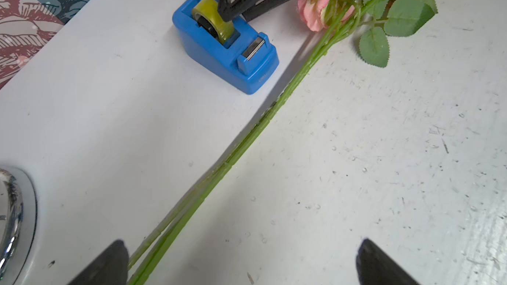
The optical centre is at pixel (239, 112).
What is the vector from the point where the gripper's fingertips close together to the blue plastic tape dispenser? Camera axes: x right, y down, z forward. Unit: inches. [-0.5, -4.4, 6.4]
